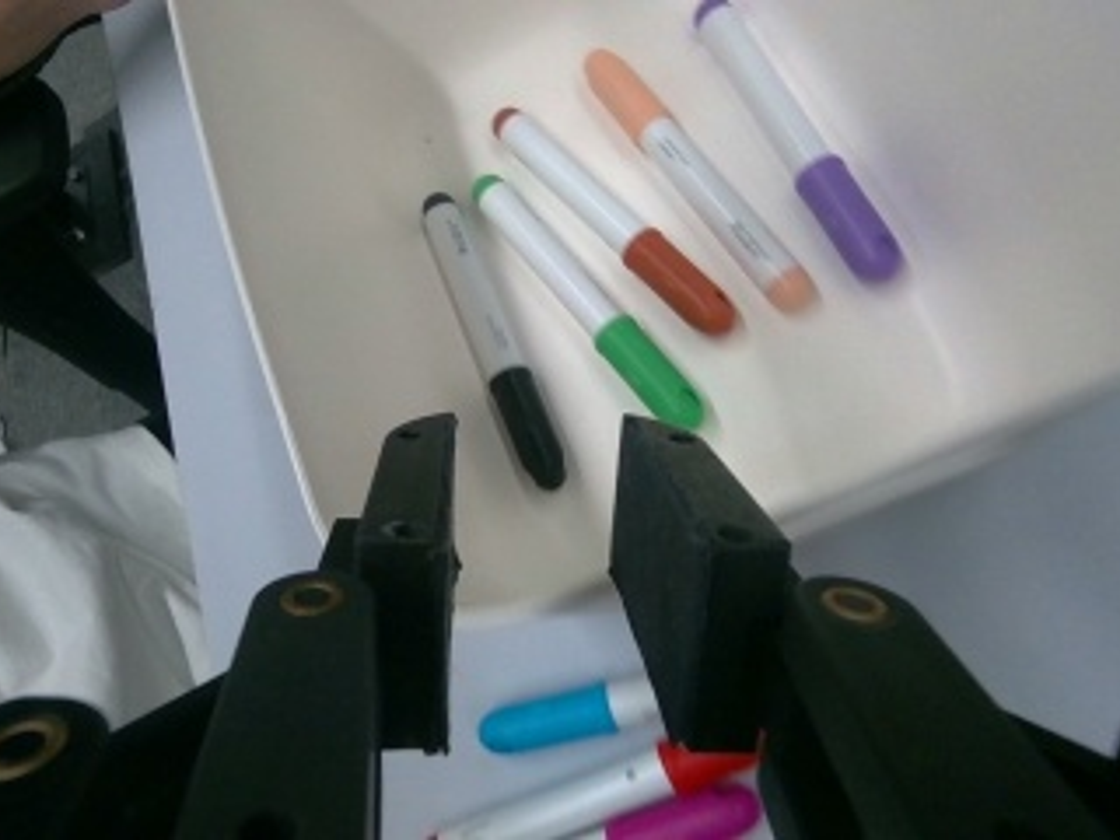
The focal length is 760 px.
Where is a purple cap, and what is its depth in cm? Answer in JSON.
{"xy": [841, 204], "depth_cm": 25.3}
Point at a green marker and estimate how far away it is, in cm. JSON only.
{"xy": [666, 393], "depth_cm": 25.9}
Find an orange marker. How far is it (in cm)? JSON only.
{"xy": [656, 260], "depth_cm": 26.9}
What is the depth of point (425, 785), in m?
0.274
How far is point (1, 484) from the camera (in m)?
0.450
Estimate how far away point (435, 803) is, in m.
0.271
